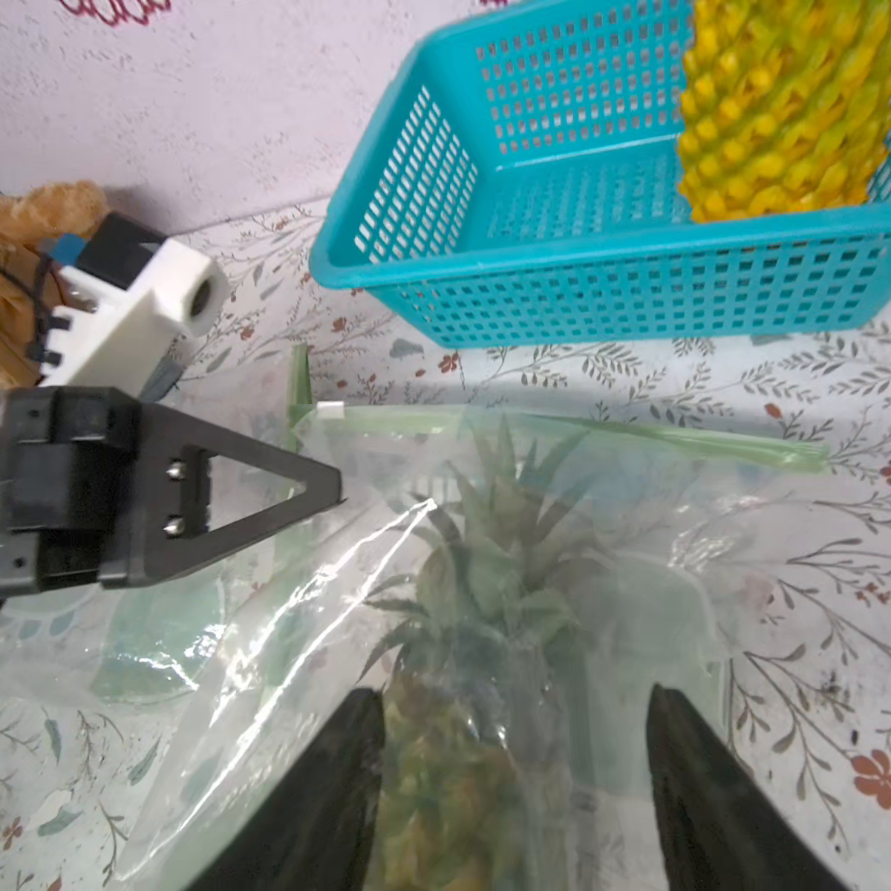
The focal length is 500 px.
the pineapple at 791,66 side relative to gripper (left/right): right
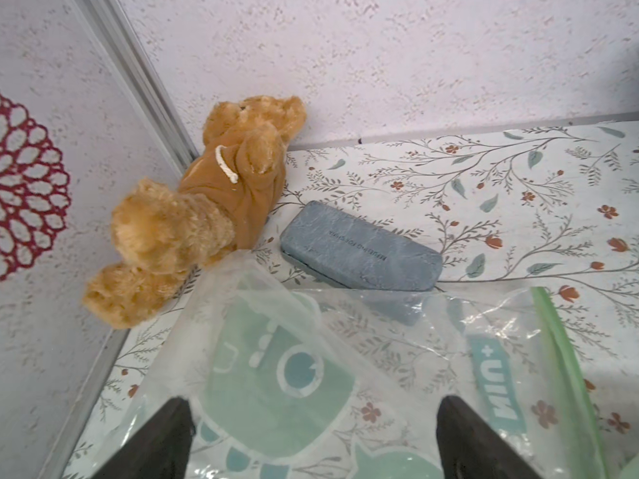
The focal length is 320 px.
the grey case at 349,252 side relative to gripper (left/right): right
